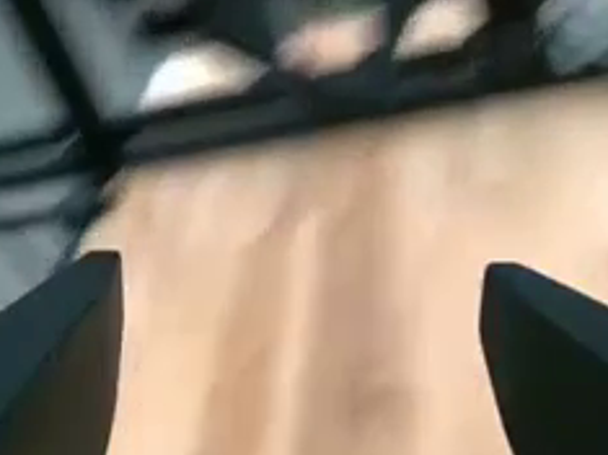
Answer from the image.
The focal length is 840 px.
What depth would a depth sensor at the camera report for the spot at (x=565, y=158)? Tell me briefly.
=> 60.4 cm from the camera.
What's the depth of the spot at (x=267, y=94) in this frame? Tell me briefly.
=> Roughly 75.1 cm.
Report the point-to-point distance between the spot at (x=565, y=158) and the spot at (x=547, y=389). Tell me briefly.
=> Around 53.8 cm, point to point.
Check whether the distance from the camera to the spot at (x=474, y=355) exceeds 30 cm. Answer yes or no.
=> yes
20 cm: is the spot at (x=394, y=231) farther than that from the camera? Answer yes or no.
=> yes
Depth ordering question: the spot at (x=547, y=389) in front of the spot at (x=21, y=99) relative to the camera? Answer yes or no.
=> yes
